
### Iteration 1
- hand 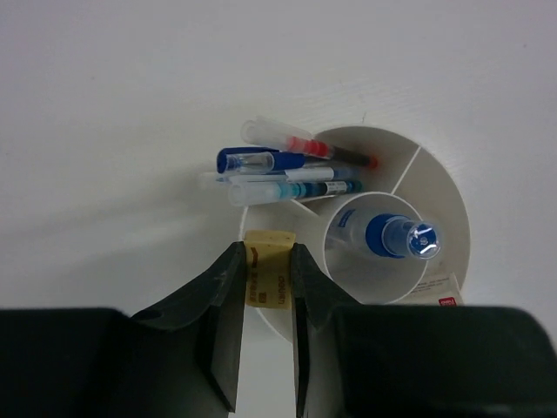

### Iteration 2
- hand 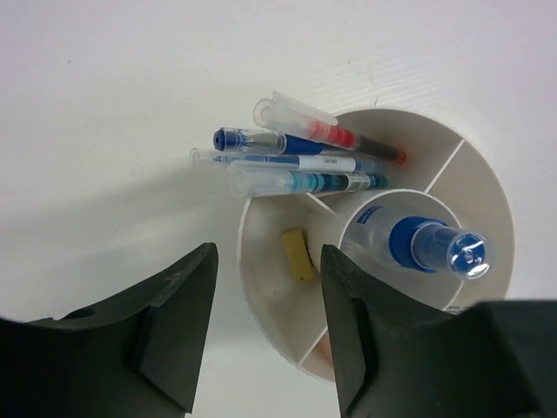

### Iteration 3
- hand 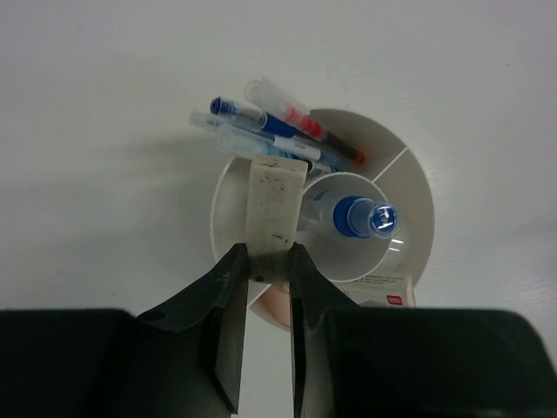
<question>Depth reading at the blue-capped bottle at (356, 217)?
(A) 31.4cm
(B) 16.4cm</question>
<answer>(B)</answer>
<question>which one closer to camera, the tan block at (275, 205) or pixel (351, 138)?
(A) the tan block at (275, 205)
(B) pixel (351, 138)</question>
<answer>(A)</answer>
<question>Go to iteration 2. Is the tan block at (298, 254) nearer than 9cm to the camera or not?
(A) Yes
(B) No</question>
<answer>(B)</answer>
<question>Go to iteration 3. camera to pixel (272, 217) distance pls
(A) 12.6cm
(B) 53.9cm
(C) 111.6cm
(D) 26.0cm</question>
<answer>(A)</answer>
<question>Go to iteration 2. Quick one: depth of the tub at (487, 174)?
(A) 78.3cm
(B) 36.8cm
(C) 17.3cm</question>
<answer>(C)</answer>
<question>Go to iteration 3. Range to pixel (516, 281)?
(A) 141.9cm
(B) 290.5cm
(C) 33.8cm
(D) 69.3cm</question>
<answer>(C)</answer>
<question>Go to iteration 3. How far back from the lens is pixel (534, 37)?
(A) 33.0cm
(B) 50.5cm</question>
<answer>(A)</answer>
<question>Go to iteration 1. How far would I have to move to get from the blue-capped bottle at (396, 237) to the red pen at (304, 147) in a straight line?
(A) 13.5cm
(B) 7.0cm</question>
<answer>(B)</answer>
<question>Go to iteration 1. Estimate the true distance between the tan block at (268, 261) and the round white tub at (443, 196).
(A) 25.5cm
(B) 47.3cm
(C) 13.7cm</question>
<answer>(C)</answer>
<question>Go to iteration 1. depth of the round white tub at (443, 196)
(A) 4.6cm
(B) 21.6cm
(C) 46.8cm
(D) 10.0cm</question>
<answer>(B)</answer>
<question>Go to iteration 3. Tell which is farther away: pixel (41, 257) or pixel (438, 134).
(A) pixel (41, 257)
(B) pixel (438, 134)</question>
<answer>(B)</answer>
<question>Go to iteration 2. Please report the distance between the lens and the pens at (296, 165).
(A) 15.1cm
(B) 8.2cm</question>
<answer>(A)</answer>
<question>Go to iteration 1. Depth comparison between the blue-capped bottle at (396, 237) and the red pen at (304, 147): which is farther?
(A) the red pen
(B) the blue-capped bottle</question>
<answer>(A)</answer>
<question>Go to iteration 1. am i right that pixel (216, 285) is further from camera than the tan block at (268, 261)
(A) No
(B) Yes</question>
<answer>(A)</answer>
